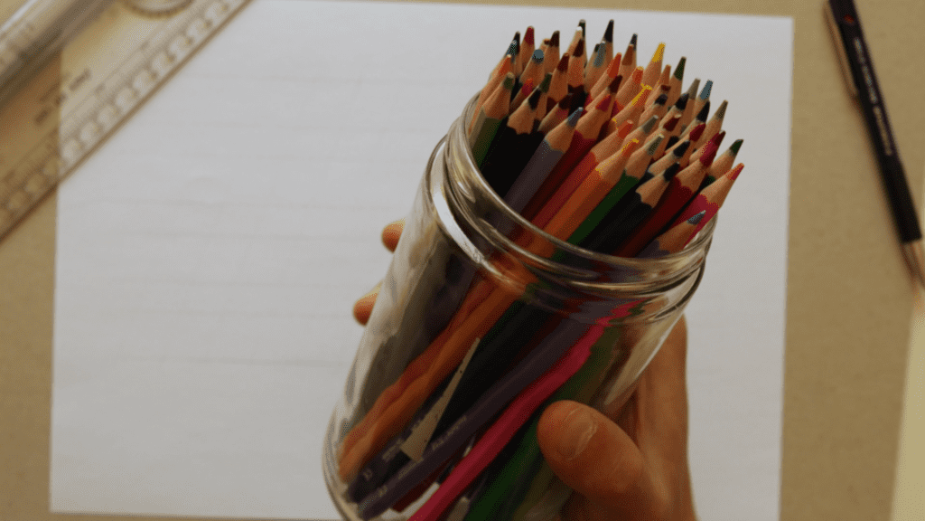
Depth of the clear glass jar rim located at (573,250) from the viewer? [mm] Format: JSON

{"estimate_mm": 215}

Report the depth value at pixel (511,326). [mm] Format: JSON

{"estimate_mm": 235}

What distance is the glass jar located at (490,352) from the camera at? [mm] Format: JSON

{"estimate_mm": 238}

Depth estimate for pixel (581,296), please. [mm] Format: JSON

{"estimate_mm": 231}

How far is the clear glass jar rim located at (573,250) located from the glass jar located at (490,352)? [mm] Format: JSON

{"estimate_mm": 44}

